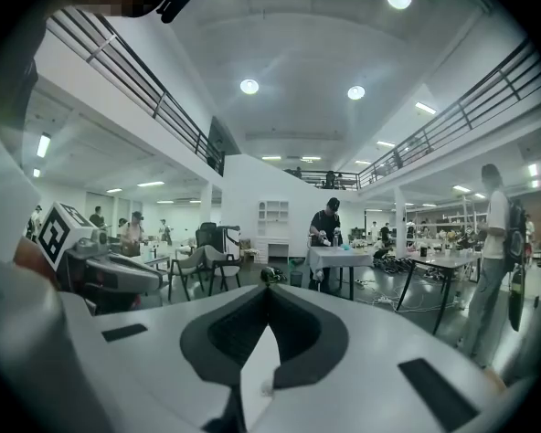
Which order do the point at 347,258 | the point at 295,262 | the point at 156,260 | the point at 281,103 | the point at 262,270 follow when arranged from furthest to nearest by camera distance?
the point at 281,103, the point at 295,262, the point at 262,270, the point at 156,260, the point at 347,258

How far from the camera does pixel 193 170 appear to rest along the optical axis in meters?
3.087

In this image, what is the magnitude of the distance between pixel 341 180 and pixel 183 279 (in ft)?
24.192

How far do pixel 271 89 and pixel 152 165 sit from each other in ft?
15.394

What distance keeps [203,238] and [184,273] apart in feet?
3.269

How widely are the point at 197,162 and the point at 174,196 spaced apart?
3314mm

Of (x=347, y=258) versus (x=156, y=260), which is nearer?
(x=347, y=258)

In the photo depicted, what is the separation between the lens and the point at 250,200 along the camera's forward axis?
4674 millimetres

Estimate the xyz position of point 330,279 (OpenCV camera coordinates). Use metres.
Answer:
(1.337, 1.396, 2.804)

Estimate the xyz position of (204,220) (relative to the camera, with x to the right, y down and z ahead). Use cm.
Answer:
(-197.7, 12.6, 387.9)

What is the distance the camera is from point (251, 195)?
4.698 metres

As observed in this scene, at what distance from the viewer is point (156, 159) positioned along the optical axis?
266.7 centimetres

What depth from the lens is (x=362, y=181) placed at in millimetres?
6138

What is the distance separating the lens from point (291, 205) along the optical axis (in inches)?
182.62

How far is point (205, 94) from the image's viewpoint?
11.035 feet

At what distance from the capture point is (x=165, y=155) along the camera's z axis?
7.117ft

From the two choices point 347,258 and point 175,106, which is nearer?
point 347,258

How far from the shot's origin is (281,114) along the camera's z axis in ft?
17.297

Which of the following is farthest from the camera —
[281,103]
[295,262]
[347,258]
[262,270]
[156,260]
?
[281,103]

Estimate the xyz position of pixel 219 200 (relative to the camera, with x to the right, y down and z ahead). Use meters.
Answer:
(-2.404, -0.757, 6.287)

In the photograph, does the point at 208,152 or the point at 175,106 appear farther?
the point at 208,152

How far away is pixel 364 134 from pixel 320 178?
10.747 ft

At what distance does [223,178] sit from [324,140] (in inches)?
235.85
